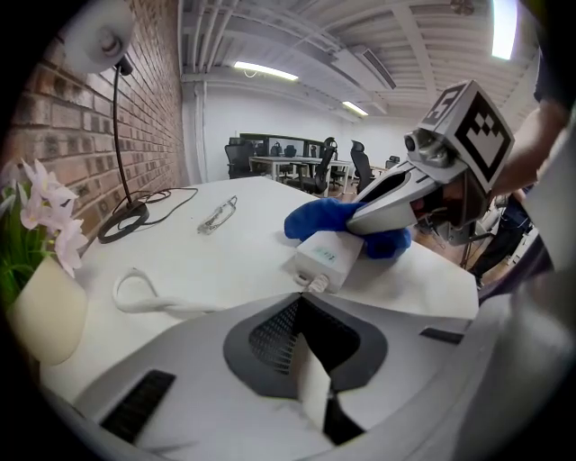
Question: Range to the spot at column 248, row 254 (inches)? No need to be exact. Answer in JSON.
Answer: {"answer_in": 7}

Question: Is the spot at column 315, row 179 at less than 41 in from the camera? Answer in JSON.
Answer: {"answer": false}

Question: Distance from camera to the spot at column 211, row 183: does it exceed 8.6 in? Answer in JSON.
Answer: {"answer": true}

